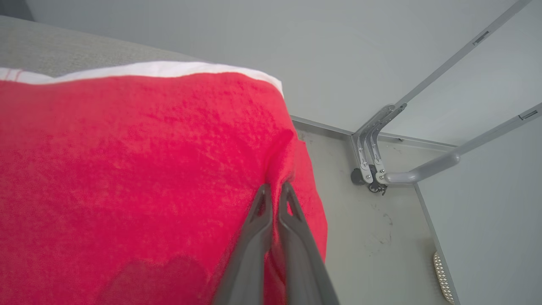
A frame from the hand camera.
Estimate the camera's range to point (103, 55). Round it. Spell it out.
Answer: Twenty-two centimetres
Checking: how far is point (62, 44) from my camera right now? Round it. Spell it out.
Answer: Twenty-one centimetres
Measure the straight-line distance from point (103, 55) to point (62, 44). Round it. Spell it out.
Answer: Four centimetres
